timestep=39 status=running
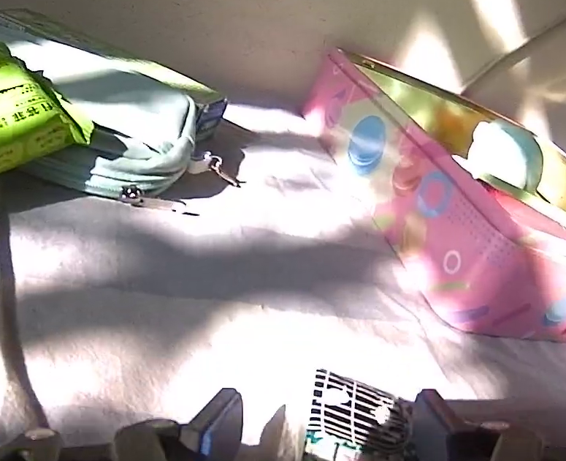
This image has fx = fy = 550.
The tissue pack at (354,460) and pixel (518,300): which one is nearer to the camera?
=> the tissue pack at (354,460)
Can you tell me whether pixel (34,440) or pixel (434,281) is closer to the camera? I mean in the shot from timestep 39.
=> pixel (34,440)
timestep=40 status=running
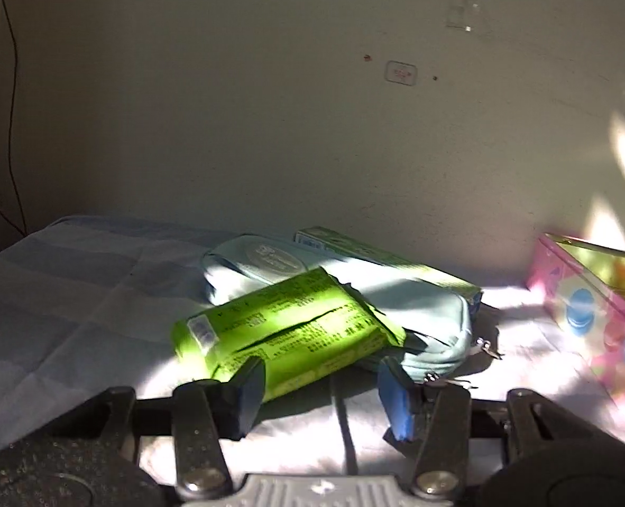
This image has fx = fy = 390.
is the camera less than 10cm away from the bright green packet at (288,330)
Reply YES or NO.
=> NO
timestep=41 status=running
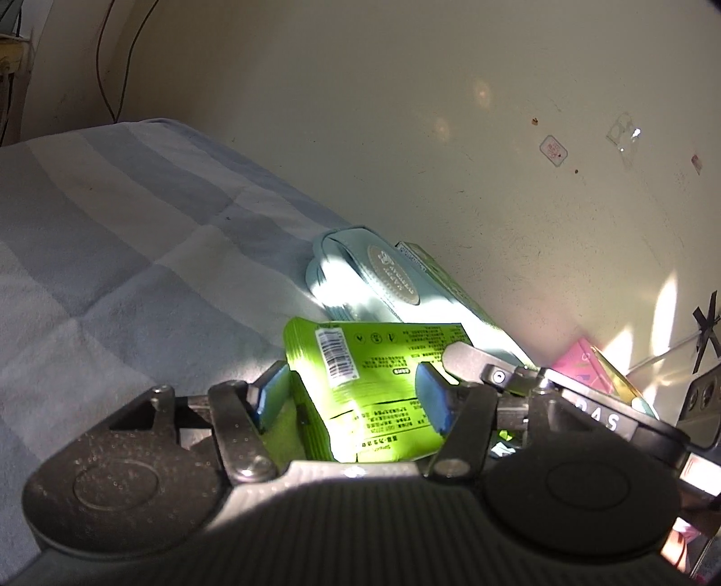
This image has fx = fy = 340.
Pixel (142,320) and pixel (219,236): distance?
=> approx. 9.6cm
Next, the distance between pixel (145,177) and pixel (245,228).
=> approx. 9.5cm
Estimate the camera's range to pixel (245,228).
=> approx. 24.6cm
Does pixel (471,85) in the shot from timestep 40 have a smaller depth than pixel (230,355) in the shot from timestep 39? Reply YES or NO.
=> NO
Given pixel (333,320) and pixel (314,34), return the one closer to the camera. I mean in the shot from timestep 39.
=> pixel (333,320)
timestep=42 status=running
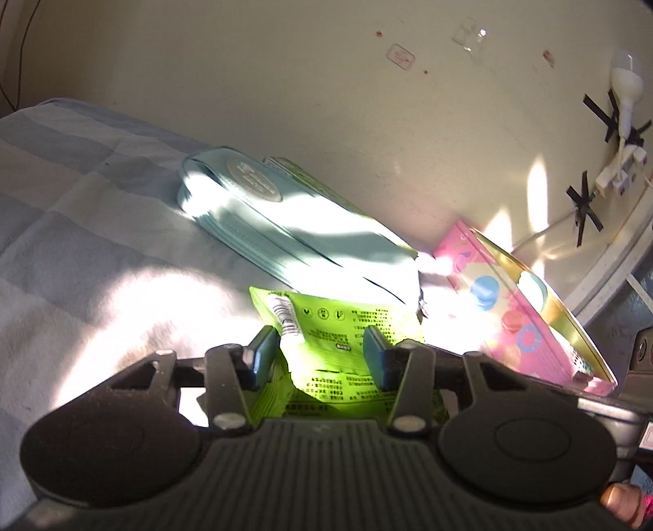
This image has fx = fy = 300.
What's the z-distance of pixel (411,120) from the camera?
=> approx. 35.6cm
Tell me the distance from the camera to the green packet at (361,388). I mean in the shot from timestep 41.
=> approx. 14.7cm
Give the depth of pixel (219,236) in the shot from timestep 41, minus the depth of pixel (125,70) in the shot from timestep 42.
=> -5.0cm
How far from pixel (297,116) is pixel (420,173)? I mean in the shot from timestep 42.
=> approx. 18.8cm
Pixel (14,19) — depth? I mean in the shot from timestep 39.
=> approx. 34.8cm
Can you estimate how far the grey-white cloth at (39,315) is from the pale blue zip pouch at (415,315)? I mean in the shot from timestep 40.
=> approx. 29.2cm
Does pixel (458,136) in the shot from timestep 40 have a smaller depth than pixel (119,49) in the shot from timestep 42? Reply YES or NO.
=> NO
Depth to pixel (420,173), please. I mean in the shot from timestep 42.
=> approx. 40.4cm
